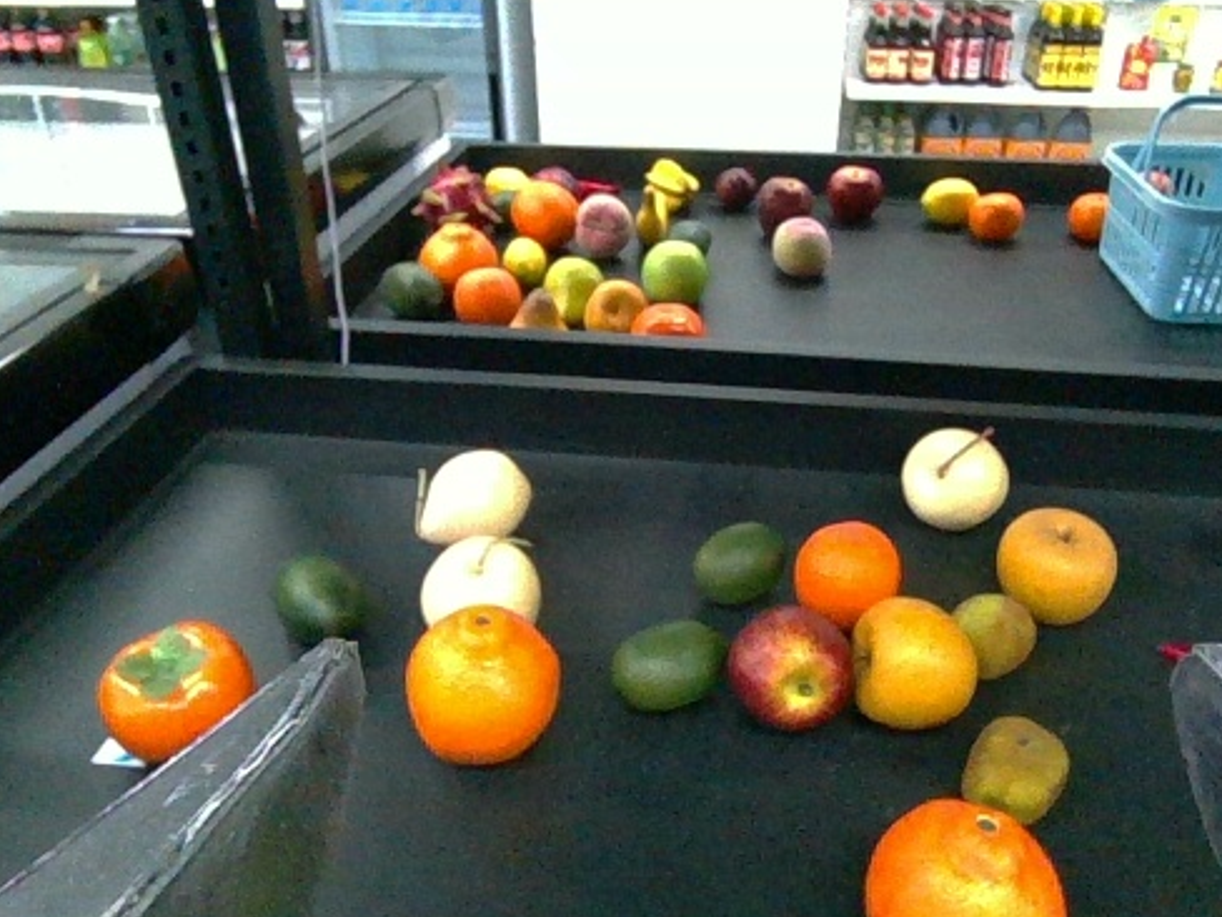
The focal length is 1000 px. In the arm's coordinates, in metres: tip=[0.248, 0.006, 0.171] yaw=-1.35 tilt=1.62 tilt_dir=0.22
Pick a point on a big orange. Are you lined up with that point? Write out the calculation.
Big orange: at (967, 903)
Going straight down, the gripper lands: below the image
Error right in the image ~ 0.124 m
Error up in the image ~ 0.248 m
Image right, in the arm's axes = (cos(yaw), sin(yaw)) = (cos(-1.35), sin(-1.35)) = (0.219, -0.976)
Image up, in the arm's axes = (-sin(yaw), cos(yaw)) = (0.976, 0.219)
Move = error right * image right + error up * image up = 0.124 * (0.219, -0.976) + 0.248 * (0.976, 0.219) = (0.269, -0.067) m
Goal = tip + move = (0.248, 0.006) + (0.269, -0.067) = (0.517, -0.061) m
Distance to move = sqrt(0.269**2 + (-0.067)**2) = 0.277 m
Lined up (within 0.02 m)? 0.277 >= 0.02, so no
